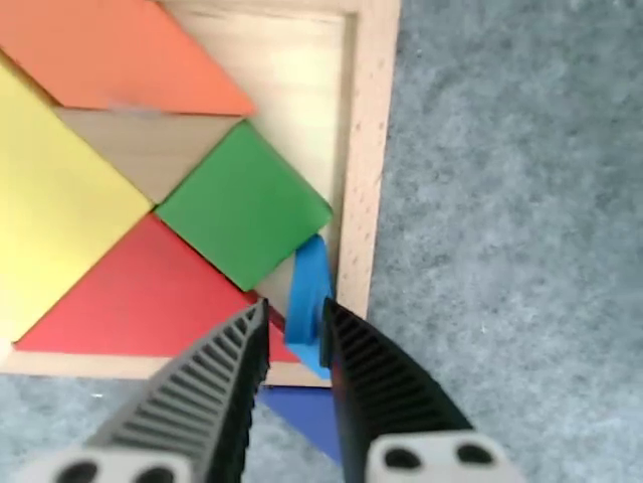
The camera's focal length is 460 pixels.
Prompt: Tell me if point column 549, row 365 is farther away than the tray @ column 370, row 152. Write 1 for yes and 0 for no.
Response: 1

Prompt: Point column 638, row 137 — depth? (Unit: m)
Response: That's 0.117m.

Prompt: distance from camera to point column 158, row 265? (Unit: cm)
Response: Point column 158, row 265 sits about 12.6cm away.

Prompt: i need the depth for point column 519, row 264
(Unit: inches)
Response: Roughly 5.3in from the viewpoint.

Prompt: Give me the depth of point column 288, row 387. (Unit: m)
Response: Maybe 0.148m.

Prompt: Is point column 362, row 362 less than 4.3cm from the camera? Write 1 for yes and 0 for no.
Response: 0

